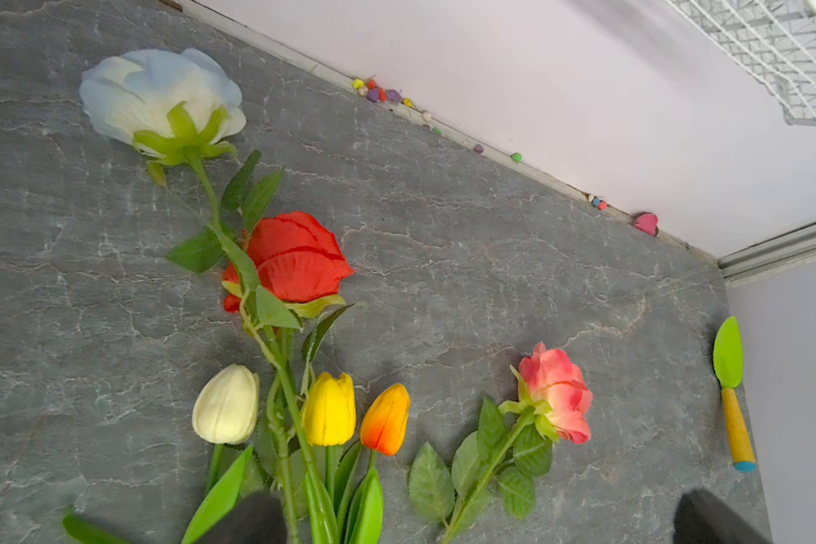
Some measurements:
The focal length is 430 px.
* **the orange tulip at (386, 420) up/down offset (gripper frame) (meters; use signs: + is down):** 0.137
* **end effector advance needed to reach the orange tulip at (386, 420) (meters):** 0.163
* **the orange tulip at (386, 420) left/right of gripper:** left
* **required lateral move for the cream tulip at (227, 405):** left
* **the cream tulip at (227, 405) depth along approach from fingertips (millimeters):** 130
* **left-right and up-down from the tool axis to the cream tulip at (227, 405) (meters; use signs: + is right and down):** [-0.146, 0.092]
